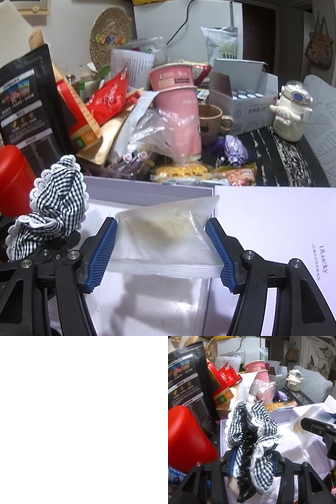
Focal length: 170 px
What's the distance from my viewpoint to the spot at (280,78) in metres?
2.49
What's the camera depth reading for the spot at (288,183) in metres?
0.29
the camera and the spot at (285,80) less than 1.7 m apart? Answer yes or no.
no
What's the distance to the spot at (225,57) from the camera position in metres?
0.39
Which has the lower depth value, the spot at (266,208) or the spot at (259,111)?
spot at (266,208)
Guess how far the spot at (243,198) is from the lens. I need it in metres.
0.20
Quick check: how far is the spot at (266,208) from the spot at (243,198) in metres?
0.03
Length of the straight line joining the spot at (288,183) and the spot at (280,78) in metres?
3.42
